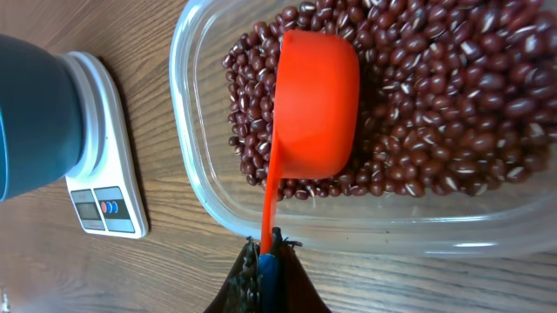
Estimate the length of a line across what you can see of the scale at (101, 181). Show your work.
Physical span ≈ 21.3 cm
Opposite edges: (73, 51), (114, 235)
Apparent span = √((114 − 73)² + (235 − 51)²) = 189 px
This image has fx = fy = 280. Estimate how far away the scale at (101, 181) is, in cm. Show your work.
Depth = focal length × physical span / apparent span = 280 × 21.3 / 189 = 31.6 cm
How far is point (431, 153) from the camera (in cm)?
11.1
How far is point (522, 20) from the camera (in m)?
0.087
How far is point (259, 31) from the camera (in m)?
0.138
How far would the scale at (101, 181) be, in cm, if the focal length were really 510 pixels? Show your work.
Depth = focal length × physical span / apparent span = 510 × 21.3 / 189 = 57.5 cm
